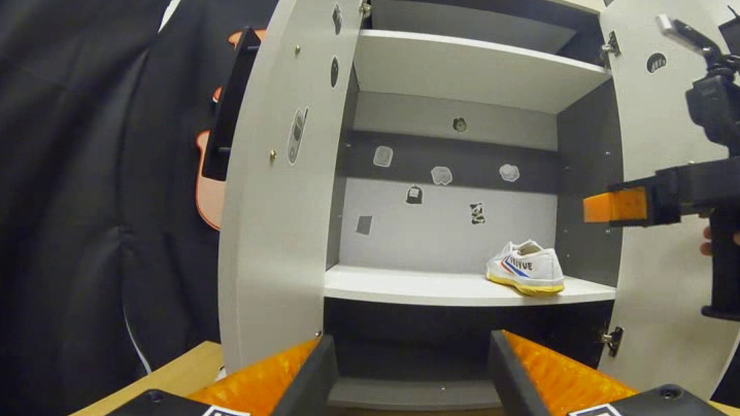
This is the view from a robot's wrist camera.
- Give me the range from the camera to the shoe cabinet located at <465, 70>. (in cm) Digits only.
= 60.2
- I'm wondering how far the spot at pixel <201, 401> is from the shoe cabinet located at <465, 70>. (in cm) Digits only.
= 69.8
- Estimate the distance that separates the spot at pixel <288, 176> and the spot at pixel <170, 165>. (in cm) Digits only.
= 87.0
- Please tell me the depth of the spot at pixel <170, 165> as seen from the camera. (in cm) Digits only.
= 91.5
